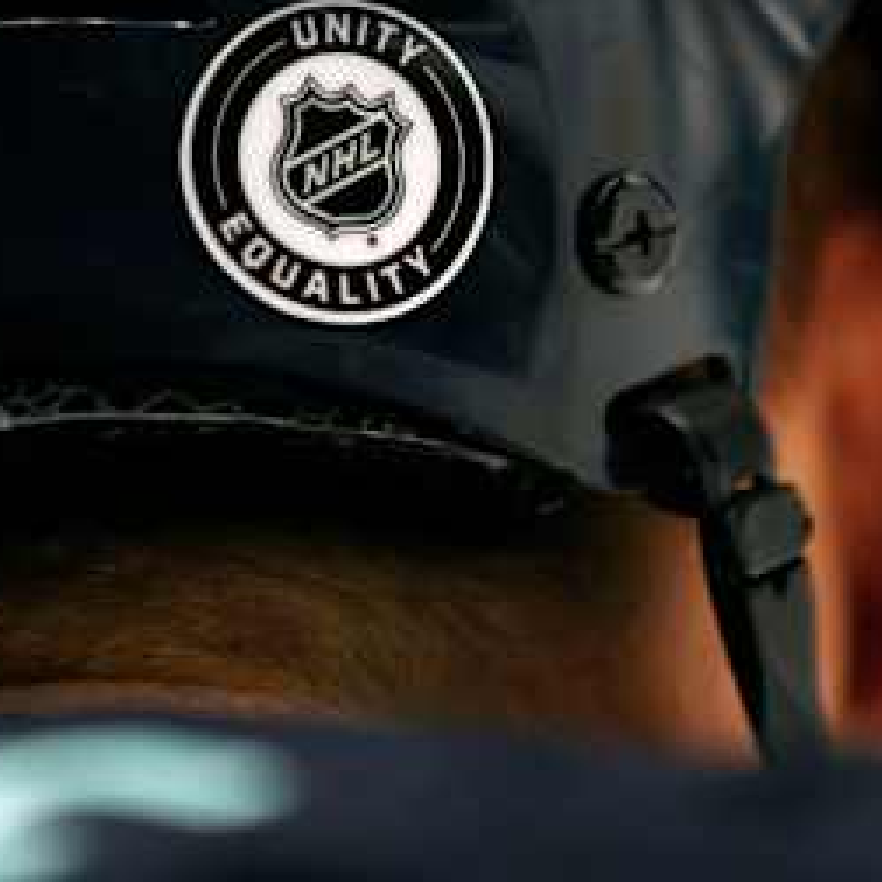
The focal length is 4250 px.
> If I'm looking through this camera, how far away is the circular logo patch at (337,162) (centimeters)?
About 42.1 cm.
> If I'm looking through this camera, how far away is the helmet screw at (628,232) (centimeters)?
About 43.8 cm.
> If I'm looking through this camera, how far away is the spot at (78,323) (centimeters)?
About 41.6 cm.
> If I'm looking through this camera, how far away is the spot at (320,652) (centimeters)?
About 42.0 cm.
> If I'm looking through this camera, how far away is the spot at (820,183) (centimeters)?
About 47.5 cm.
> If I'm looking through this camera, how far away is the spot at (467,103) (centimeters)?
About 42.8 cm.
